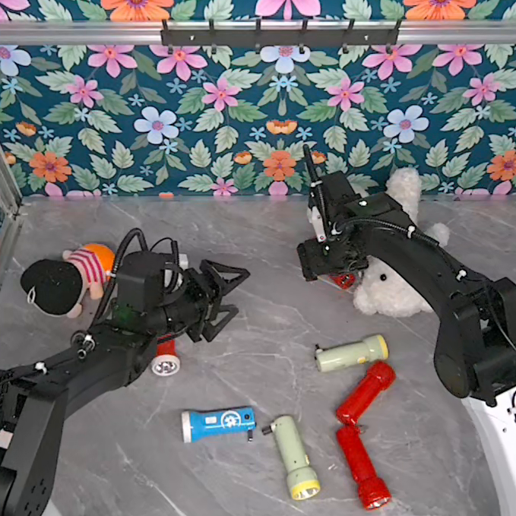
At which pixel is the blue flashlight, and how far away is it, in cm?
(193, 424), 86.6 cm
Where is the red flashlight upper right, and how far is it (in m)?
(380, 376), 0.926 m
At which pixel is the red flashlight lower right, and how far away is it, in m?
(374, 492), 0.810 m
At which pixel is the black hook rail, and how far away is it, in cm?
(212, 39), 93.8 cm
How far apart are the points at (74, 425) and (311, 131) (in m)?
0.706
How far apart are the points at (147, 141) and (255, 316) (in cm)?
42.5
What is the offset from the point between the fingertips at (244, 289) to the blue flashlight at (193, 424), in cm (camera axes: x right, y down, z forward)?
-7.9, 20.8, -2.3
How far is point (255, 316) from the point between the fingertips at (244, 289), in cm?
16.5
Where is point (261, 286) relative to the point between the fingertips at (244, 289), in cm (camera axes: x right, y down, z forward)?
3.2, 0.6, 19.3
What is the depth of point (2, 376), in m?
0.501
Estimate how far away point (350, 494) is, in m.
0.833
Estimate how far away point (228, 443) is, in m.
0.887
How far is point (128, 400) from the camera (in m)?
0.938
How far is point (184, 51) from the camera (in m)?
0.996
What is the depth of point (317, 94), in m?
1.052
